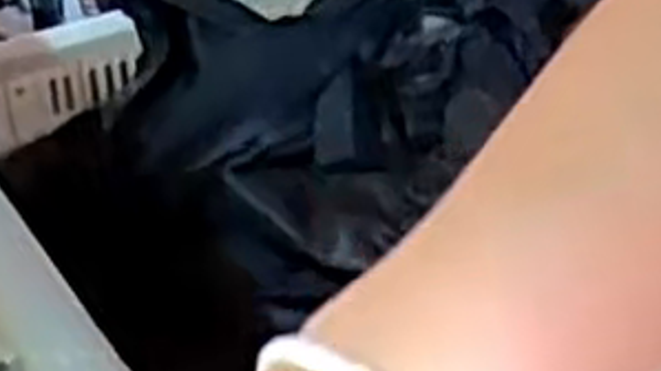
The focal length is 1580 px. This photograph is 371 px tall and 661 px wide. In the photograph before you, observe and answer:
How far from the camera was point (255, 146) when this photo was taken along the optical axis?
1220mm

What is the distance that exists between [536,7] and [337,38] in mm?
172

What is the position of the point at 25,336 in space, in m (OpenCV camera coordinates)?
(-0.108, 0.053, 0.567)

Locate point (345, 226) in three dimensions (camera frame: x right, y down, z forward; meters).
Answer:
(0.012, 0.030, 1.168)

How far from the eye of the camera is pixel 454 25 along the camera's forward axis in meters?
1.262

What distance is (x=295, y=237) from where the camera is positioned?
117.4 cm

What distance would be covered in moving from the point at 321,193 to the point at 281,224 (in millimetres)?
48

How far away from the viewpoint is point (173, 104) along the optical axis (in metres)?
1.202

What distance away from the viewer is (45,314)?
1.870 ft

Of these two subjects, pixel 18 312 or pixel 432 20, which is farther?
pixel 432 20

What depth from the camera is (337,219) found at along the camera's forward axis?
46.99 inches

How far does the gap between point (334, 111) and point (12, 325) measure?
687 mm

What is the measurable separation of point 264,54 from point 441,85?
14.7 cm

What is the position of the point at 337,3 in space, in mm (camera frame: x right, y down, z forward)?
(5, -144, 1240)

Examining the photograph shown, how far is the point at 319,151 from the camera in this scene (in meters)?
1.240

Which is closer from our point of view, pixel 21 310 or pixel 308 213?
pixel 21 310

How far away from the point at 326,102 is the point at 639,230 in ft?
3.084

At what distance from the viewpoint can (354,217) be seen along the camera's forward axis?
1.190m

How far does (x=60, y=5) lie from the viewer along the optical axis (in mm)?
1532

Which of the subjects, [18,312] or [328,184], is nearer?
[18,312]

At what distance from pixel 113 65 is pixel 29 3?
23.0cm
